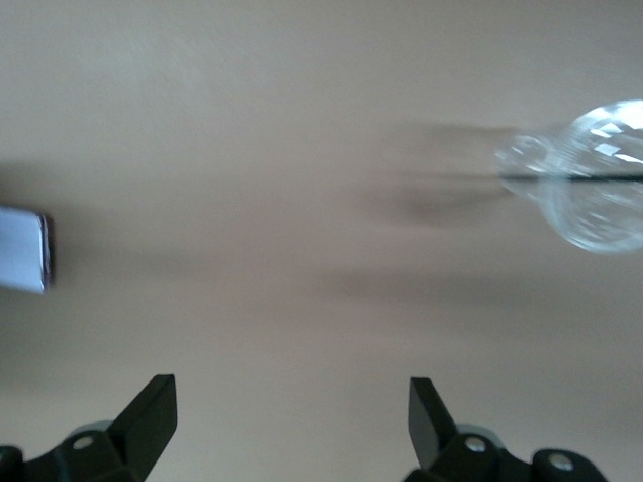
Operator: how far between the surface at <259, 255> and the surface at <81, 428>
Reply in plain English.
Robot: Estimated: 0.333 m.
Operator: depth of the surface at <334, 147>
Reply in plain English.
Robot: Around 0.393 m.
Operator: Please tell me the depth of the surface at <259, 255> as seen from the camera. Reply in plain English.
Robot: About 0.427 m.
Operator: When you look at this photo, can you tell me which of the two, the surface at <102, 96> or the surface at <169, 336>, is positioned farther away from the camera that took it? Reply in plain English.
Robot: The more distant is the surface at <169, 336>.
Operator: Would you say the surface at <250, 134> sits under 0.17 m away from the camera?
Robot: no
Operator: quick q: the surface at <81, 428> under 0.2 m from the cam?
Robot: no
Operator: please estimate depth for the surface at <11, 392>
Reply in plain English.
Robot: Depth: 0.488 m.
